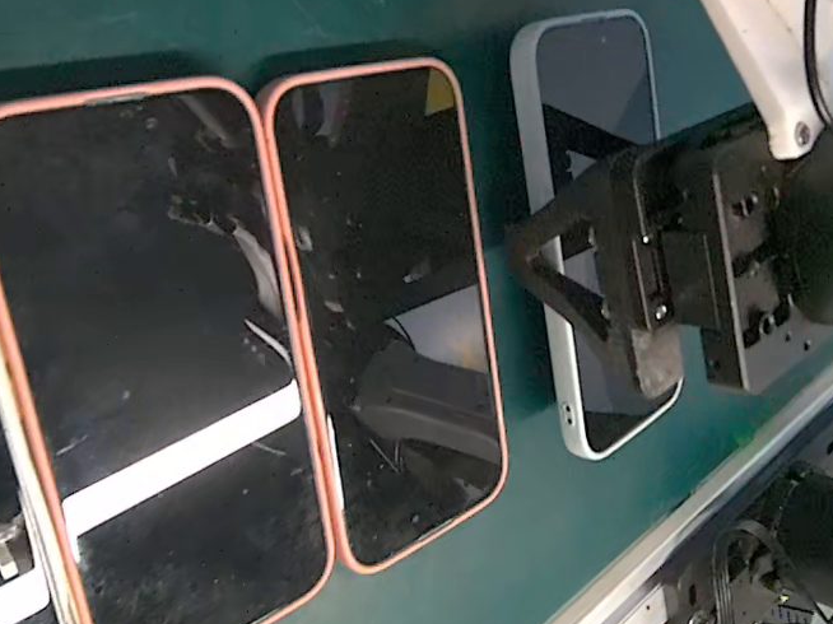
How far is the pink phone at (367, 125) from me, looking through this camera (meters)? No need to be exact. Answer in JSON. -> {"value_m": 0.27}
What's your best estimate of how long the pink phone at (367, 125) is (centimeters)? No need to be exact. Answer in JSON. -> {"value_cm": 15}
